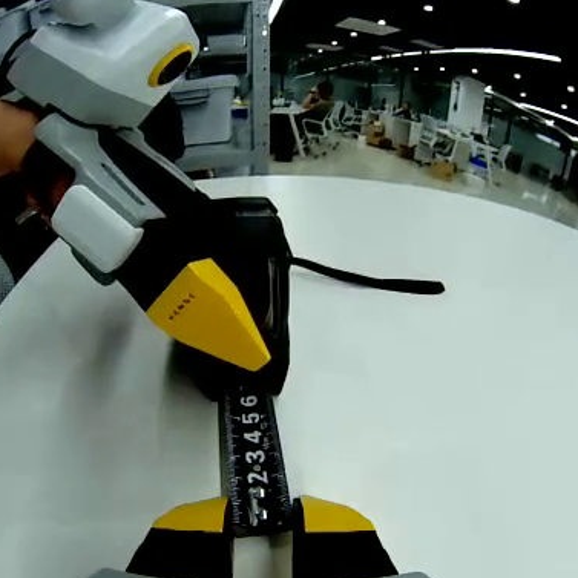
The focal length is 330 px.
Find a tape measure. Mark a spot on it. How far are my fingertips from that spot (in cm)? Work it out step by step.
Where the fingertips would meet: pixel (276, 487), depth ≈ 12.5 cm
Tape measure: pixel (252, 462), depth ≈ 12.1 cm
Forward = object depth − fingertip depth = 12.1 − 12.5 = -0.4 cm
Right of the fingertips ≈ -1.0 cm
Down from the fingertips ≈ -1.3 cm
Straight-line distance = √(forward² + right² + down²) = √((-0.4)² + (-1.0)² + (-1.3)²) = 1.7 cm
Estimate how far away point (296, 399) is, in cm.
17.0
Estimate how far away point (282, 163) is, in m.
3.404
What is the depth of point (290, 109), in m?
3.195
